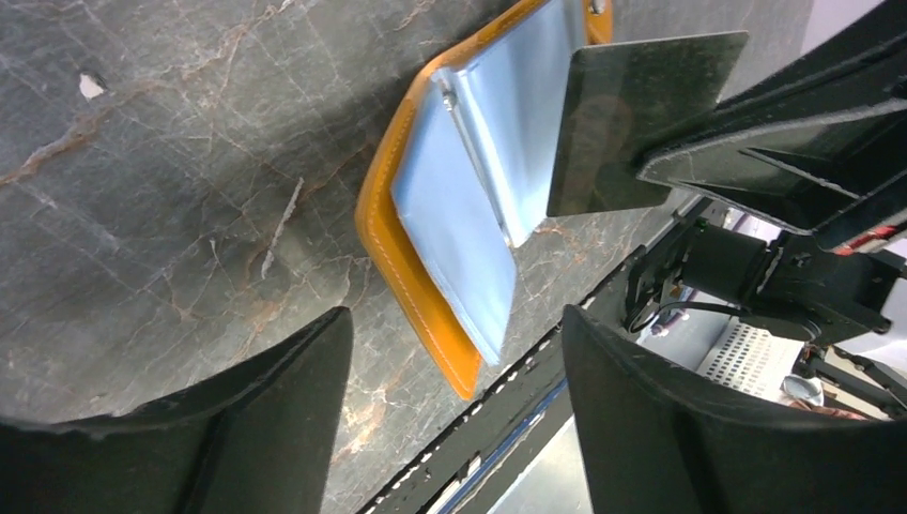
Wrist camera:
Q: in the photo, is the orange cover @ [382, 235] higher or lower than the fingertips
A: higher
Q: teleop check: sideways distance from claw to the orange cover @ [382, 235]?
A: 1.9cm left
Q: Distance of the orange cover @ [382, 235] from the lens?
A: 12.2cm
